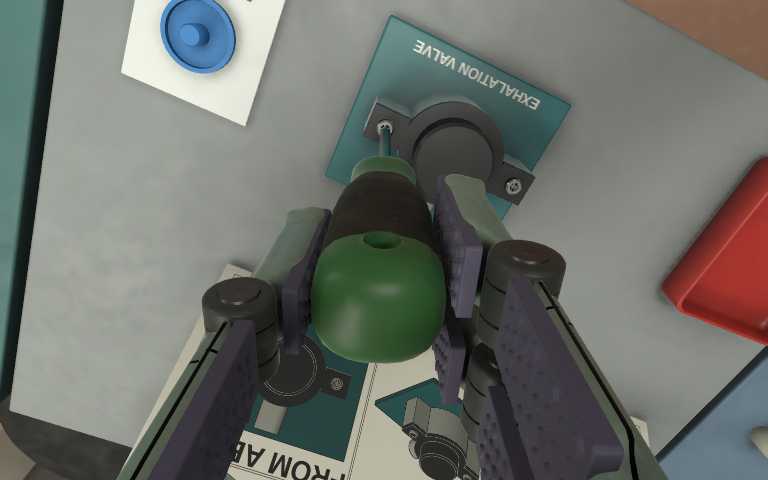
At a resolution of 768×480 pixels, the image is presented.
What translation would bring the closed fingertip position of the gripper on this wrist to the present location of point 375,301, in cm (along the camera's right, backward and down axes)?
(-0.1, 3.2, 0.6)

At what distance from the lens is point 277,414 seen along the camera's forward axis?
0.334 meters

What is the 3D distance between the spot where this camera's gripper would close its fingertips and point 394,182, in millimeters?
30

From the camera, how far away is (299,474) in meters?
0.319

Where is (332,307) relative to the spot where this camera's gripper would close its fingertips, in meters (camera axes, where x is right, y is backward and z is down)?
(-0.010, 0.029, 0.008)

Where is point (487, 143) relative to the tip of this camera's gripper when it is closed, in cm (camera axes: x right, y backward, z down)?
(6.3, -14.4, -6.5)

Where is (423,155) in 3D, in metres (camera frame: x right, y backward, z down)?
(0.024, -0.278, -0.051)

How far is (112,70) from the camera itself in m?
0.321

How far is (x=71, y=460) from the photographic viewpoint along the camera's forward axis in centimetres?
83.5

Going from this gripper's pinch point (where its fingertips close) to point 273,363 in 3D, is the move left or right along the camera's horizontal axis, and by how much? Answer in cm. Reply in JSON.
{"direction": "left", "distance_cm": 2.3}

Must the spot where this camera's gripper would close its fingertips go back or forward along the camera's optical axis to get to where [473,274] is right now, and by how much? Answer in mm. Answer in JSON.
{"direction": "back", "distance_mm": 33}

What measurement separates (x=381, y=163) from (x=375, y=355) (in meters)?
0.089

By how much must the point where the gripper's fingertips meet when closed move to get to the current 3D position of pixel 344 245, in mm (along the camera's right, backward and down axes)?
(-8, 25, -6)

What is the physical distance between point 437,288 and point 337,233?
29 millimetres

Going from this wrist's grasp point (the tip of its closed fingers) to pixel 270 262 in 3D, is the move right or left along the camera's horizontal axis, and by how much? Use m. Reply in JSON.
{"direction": "left", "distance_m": 0.026}

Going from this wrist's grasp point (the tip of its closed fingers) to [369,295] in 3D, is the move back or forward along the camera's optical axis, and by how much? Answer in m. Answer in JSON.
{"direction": "back", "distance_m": 0.032}

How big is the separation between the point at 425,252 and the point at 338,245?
0.79 inches

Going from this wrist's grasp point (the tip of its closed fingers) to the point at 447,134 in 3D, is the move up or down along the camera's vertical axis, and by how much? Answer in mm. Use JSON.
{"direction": "up", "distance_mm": 69}

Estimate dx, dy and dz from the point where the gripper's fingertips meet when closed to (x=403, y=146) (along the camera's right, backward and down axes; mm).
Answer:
(14, -164, -67)

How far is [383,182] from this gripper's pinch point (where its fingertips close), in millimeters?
30
